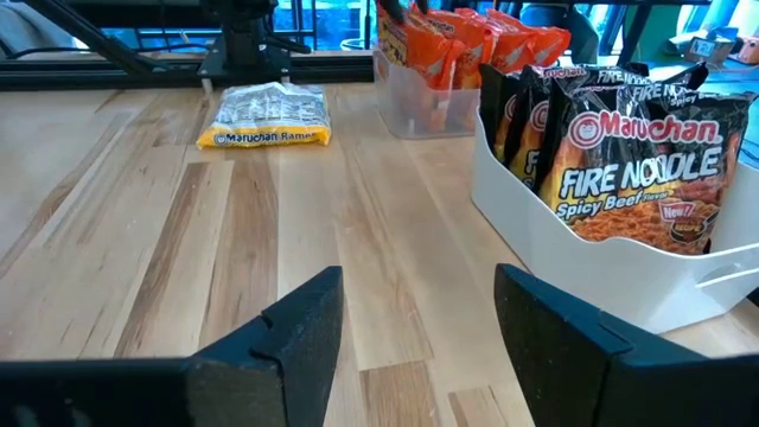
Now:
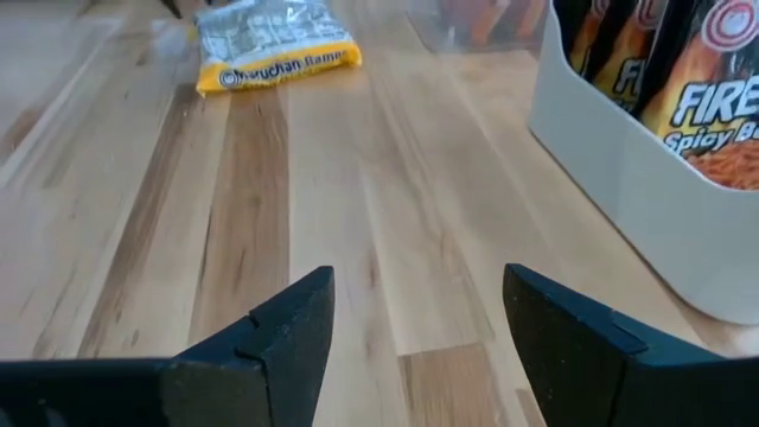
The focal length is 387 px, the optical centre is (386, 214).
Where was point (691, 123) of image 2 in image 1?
[573, 197]
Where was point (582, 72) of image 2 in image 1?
[503, 159]
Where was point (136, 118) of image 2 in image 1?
[153, 189]
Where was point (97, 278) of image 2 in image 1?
[122, 315]
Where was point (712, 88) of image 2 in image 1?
[582, 172]
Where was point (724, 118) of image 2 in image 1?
[593, 193]
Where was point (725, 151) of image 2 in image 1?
[599, 216]
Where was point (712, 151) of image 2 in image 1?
[590, 216]
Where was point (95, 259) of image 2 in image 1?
[120, 301]
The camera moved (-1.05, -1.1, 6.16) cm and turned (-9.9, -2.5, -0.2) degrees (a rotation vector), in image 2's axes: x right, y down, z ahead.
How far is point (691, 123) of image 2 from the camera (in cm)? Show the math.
Match in image 1: (573, 197)
Lens distortion: small
Corrected for the turn = (573, 197) rotated by (9.9, 2.5, 0.2) degrees = (599, 128)
Disparity in x = 599 - 691 = -92 px
Pixels from centre = 599 - 386 = 213 px
Depth = (focal length × move right - pixels from centre × move ahead) / disparity = (387 × (-1.05) - 213 × 6.16) / (-92) = (-406.35 - 1312.08) / (-92) = -1718.43 / (-92) = 18.7 cm
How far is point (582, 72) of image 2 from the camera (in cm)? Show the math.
Match in image 1: (503, 159)
Lens distortion: small
Corrected for the turn = (503, 159) rotated by (9.9, 2.5, 0.2) degrees = (527, 87)
Disparity in x = 527 - 582 = -55 px
Pixels from centre = 527 - 386 = 141 px
Depth = (focal length × move right - pixels from centre × move ahead) / disparity = (387 × (-1.05) - 141 × 6.16) / (-55) = (-406.35 - 868.56) / (-55) = -1274.91 / (-55) = 23.2 cm
